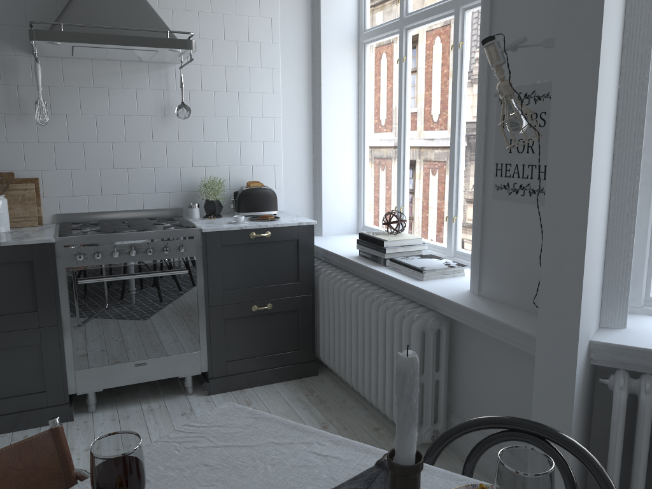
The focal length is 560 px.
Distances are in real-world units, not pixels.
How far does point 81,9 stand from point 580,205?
2.72 meters

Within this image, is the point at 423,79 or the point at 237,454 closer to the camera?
the point at 237,454

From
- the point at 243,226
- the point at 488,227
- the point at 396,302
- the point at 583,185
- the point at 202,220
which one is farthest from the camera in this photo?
the point at 202,220

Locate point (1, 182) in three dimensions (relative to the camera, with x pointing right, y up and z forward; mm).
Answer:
(-1916, 367, 3334)

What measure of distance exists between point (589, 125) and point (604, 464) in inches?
52.8

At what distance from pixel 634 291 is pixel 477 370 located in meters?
0.75

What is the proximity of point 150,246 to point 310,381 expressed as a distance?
1333mm

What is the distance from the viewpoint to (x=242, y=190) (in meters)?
3.80

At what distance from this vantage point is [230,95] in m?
3.84

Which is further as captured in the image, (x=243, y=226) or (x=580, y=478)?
(x=243, y=226)

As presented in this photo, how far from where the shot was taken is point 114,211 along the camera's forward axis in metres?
3.65

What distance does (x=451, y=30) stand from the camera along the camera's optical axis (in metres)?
3.17

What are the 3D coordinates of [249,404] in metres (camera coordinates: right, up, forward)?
(-0.45, -0.95, 3.34)

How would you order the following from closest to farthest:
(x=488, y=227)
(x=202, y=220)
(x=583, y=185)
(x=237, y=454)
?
(x=237, y=454)
(x=583, y=185)
(x=488, y=227)
(x=202, y=220)

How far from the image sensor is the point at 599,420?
2177mm

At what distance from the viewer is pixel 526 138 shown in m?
2.03

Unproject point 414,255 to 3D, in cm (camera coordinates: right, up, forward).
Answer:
(51, -6, 325)

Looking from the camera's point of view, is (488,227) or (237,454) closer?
(237,454)

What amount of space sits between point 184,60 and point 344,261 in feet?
5.50

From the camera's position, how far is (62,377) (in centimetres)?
310

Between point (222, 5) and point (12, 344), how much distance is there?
2435 mm

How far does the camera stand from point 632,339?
1978 millimetres

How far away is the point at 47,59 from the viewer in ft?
11.0
